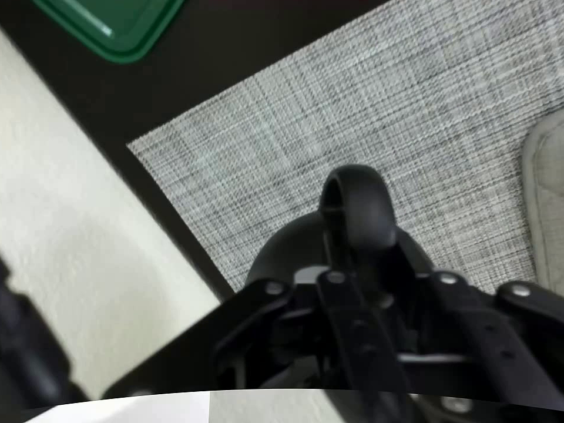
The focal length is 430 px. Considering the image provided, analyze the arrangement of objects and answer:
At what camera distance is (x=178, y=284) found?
1.179 feet

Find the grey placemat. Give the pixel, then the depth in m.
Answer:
(437, 117), 0.300 m

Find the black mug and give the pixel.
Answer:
(287, 249)

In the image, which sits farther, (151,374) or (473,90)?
(473,90)

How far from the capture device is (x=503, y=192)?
0.322 m

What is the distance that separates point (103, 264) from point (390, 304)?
0.769 feet

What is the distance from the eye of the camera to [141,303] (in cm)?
32.6

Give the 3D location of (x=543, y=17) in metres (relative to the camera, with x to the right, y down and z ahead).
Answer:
(0.162, -0.120, 0.267)

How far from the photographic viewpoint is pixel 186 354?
0.094 metres

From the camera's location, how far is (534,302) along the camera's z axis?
0.372 feet

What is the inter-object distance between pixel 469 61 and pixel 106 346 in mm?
308

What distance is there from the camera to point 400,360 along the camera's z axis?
3.72 inches

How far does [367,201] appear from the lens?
15.2 centimetres

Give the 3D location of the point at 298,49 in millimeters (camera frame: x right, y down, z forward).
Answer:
(11, -107, 285)

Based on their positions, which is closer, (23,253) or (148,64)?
(23,253)

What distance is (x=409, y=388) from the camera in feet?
0.249

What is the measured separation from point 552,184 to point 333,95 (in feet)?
0.554

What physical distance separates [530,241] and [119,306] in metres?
0.318

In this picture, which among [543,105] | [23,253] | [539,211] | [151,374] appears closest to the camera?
[151,374]
